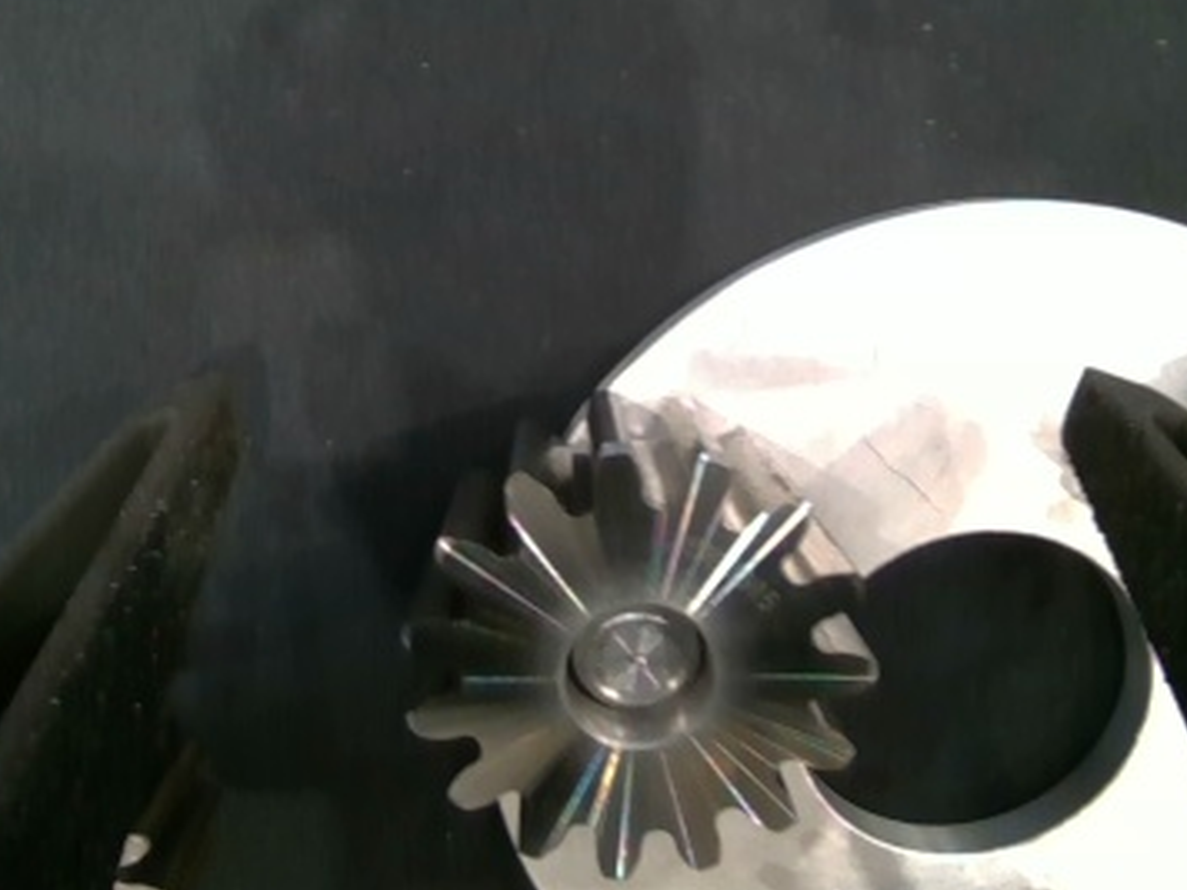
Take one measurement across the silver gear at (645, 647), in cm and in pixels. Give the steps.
Physical span: about 4.3 cm
Edge pixels: (515, 793), (771, 507)
Span in the image = sqrt((771 - 515)^2 + (793 - 507)^2) = 384 px
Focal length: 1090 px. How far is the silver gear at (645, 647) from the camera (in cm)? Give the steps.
Depth = focal length * physical span / span in the image = 1090 * 4.3 / 384 = 12.2 cm
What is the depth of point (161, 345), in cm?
14.6
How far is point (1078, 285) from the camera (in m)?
0.141
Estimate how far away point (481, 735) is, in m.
0.117
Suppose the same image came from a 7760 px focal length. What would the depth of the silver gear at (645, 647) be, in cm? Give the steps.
Depth = focal length * physical span / span in the image = 7760 * 4.3 / 384 = 86.9 cm
